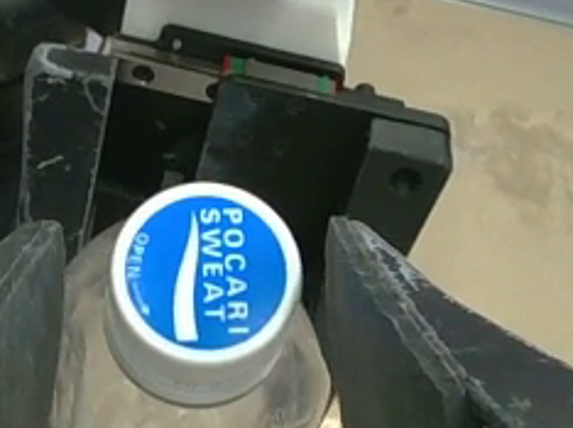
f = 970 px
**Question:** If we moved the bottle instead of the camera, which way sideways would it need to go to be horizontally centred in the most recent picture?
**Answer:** right

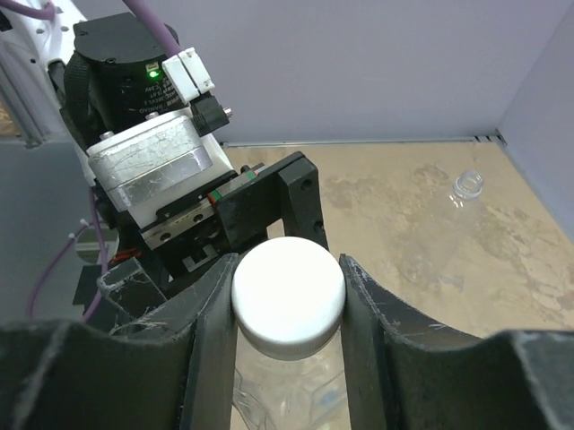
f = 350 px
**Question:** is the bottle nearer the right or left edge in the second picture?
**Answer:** right

